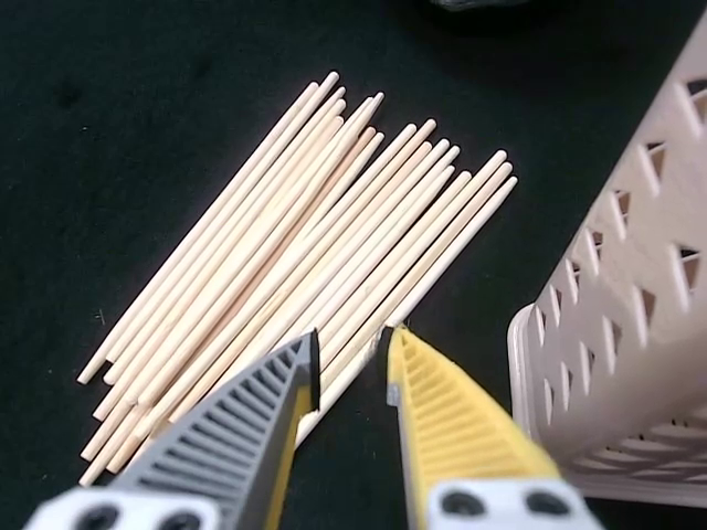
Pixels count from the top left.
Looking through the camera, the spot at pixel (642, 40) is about 30.7 cm away.
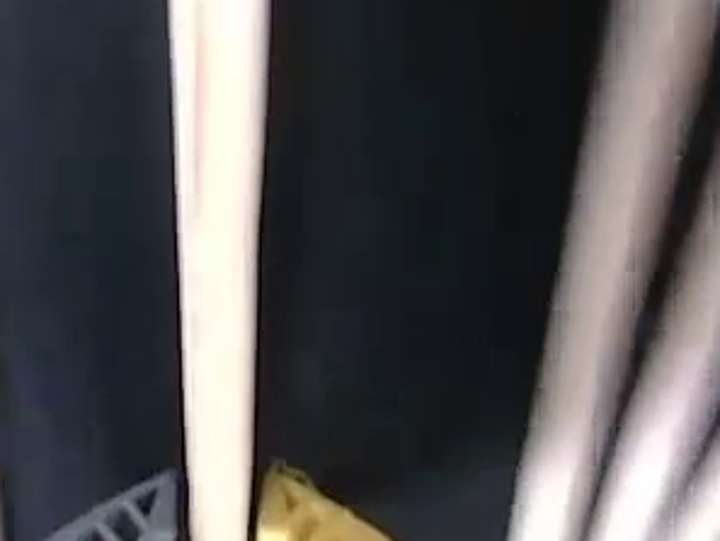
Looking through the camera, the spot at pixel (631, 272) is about 13.0 cm away.
